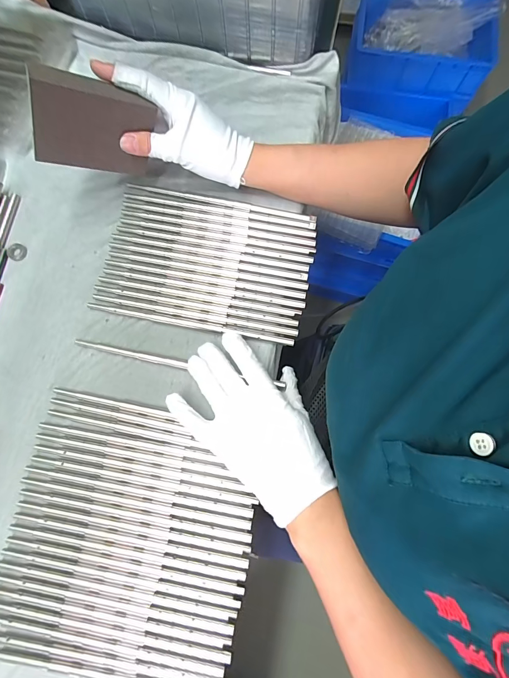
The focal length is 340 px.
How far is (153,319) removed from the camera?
1.127 ft

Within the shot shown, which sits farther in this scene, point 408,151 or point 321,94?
point 321,94

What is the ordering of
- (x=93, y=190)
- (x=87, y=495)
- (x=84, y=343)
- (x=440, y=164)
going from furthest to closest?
1. (x=93, y=190)
2. (x=84, y=343)
3. (x=87, y=495)
4. (x=440, y=164)

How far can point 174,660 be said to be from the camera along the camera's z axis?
27.5 cm

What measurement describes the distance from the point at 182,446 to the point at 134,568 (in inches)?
4.22

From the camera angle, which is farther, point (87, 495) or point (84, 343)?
point (84, 343)

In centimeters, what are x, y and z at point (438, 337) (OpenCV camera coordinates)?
(10.2, -0.1, 18.7)

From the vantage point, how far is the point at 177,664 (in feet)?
0.897

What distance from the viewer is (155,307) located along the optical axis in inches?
13.57

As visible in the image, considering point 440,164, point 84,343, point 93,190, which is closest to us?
point 440,164

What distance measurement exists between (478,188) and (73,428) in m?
0.379

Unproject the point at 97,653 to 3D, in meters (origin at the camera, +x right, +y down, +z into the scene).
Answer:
(-0.128, 0.257, 0.275)

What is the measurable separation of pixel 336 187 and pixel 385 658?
0.381 meters

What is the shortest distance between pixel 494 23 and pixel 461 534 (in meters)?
1.349

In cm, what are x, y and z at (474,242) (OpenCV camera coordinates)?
(12.6, -5.5, 19.4)

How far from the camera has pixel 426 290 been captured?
8.07 inches

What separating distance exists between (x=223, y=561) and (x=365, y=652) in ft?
0.397

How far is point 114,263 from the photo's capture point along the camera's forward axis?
0.359 meters

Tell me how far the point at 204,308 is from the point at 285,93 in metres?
0.272

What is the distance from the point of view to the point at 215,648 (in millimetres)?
276

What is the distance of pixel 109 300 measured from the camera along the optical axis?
13.77 inches

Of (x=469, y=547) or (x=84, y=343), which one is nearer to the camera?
(x=469, y=547)

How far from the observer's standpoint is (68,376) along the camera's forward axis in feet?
1.096
